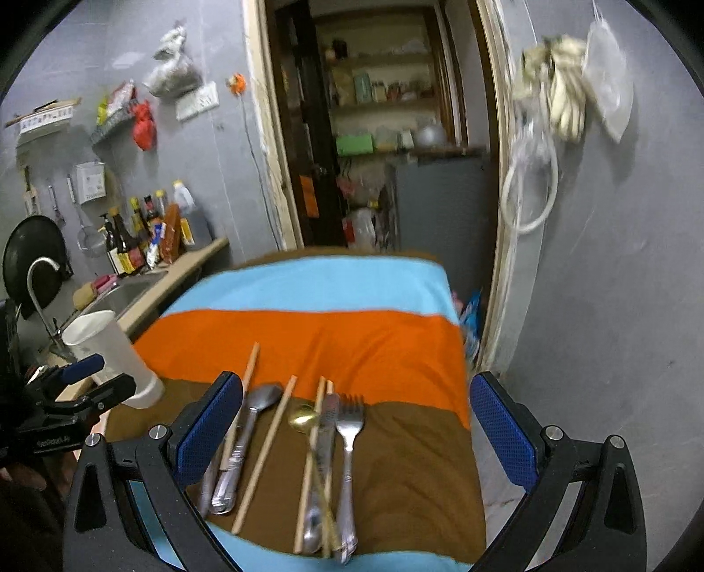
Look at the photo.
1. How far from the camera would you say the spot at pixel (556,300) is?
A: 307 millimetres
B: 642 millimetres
B
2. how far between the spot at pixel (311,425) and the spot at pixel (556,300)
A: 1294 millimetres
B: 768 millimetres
B
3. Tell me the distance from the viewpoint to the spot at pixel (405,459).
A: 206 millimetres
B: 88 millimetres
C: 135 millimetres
A
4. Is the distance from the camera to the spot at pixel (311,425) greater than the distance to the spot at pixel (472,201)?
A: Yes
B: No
B
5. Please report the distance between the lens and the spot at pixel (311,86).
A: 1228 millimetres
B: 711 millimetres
A
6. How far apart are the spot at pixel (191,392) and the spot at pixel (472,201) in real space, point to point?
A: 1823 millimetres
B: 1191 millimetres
B
